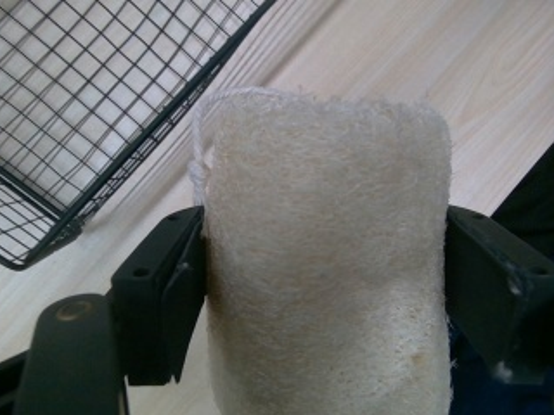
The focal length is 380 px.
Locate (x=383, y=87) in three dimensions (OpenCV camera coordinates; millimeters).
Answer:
(74, -84, 259)

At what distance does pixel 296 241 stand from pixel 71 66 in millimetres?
212

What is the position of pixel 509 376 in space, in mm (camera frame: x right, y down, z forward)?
(41, 29, 64)

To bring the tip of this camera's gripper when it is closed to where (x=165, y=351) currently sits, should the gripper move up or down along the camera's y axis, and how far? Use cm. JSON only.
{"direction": "down", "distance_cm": 1.9}

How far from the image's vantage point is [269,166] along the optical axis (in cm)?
6.9

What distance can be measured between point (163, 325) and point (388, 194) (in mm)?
48

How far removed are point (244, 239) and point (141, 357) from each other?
0.029 meters

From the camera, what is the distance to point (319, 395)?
0.074 meters

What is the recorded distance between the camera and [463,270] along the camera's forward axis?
75 mm

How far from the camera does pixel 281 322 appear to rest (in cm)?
7.3

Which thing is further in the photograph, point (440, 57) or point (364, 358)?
point (440, 57)

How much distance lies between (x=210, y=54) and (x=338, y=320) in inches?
8.12

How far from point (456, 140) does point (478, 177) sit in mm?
34

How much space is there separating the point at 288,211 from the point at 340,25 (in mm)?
221

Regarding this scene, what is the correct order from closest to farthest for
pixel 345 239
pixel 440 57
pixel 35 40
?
pixel 345 239, pixel 35 40, pixel 440 57

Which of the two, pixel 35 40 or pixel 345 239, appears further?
pixel 35 40

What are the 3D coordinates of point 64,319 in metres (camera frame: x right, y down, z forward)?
(-0.036, 0.019, 0.065)

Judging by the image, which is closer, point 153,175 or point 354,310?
point 354,310

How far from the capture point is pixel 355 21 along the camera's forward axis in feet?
0.820

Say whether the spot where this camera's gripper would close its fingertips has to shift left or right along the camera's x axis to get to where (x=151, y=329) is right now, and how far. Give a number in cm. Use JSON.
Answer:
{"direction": "left", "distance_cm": 3.5}

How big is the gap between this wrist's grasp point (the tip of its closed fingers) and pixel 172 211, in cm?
14.9

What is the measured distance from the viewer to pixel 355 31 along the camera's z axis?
25.1 centimetres

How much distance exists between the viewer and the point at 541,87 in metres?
0.284

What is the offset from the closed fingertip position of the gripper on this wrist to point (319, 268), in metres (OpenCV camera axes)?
(-0.004, 0.004, -0.044)

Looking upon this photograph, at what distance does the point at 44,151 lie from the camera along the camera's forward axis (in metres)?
0.220

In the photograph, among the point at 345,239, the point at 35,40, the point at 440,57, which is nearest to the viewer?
the point at 345,239

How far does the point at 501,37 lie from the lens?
0.273m
